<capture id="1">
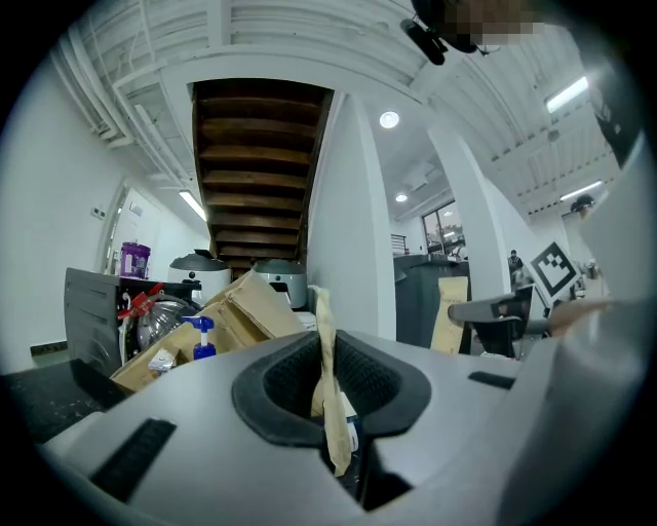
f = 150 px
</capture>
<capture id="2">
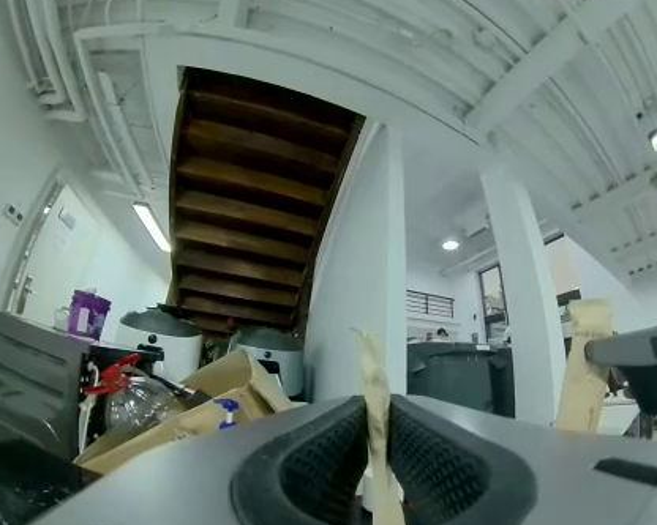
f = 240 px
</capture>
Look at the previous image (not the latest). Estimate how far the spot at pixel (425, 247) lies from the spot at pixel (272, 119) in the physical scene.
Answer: 285.2 inches.
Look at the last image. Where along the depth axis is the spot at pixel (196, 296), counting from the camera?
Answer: 93.0 inches.
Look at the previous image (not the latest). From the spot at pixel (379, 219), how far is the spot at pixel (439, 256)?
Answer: 16.2 inches.
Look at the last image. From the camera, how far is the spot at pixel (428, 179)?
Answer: 184.8 inches.
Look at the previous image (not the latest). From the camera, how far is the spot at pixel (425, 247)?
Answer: 248.6 inches.
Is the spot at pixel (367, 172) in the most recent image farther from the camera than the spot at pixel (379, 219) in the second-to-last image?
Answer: Yes.
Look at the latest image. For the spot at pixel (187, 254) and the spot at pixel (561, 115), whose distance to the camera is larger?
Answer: The spot at pixel (187, 254).
